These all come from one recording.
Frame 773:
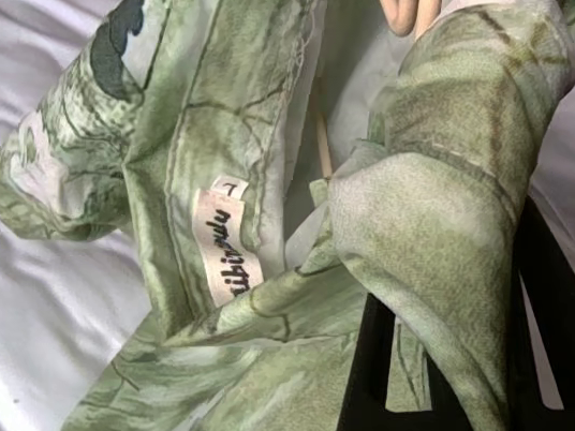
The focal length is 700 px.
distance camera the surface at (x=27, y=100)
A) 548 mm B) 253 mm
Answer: A
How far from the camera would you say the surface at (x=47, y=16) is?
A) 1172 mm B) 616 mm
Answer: B
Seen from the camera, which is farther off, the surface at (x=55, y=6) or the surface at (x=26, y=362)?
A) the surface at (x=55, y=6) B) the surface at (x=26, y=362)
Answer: A
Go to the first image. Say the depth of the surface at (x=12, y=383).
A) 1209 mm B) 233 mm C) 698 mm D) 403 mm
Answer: D
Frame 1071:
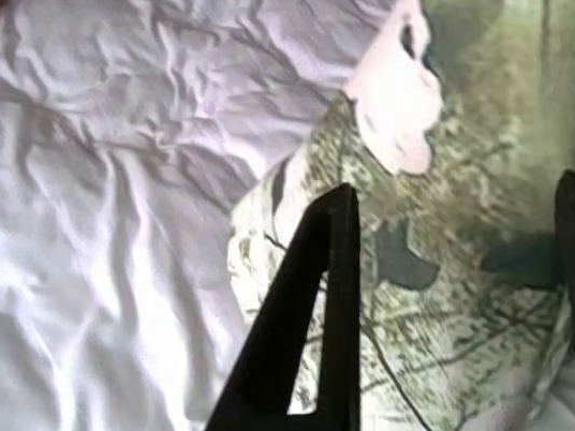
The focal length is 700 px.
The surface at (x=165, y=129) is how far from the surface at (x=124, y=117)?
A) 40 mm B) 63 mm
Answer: A
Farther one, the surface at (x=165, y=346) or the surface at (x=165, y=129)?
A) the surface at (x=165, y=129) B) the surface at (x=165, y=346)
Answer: A
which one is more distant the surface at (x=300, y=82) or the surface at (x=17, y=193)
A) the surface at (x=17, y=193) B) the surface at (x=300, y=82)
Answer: B
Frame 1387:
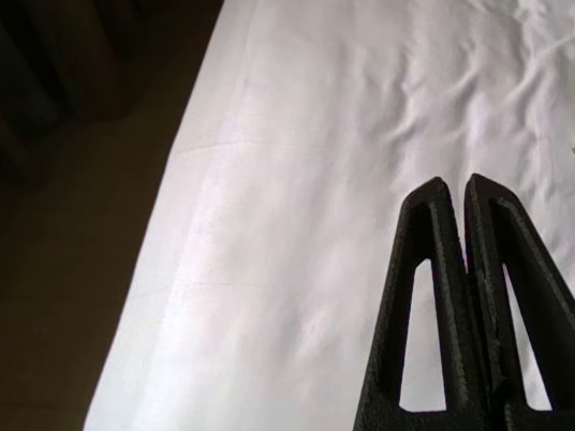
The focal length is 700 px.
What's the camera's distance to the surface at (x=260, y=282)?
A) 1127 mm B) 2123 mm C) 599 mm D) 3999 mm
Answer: C
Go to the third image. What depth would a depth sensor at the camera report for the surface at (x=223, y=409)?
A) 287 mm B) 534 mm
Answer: B
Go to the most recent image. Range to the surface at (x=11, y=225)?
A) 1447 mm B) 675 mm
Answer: A
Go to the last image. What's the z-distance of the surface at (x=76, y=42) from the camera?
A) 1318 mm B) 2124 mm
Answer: A
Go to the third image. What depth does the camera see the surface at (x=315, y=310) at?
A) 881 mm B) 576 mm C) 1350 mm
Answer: B
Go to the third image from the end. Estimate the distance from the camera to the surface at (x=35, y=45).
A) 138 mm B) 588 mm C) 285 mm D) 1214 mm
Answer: B
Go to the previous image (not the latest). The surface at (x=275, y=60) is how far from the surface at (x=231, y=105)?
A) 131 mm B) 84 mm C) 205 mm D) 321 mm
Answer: B
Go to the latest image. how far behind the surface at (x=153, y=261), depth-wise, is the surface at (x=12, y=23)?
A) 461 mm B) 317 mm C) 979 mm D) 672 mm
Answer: D
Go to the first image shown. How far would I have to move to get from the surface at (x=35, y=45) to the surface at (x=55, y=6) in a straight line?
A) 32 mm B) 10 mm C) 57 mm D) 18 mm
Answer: C
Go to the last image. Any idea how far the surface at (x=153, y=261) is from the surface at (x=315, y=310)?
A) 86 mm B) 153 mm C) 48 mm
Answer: B
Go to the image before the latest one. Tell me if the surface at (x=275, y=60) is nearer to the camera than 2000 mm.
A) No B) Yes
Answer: B
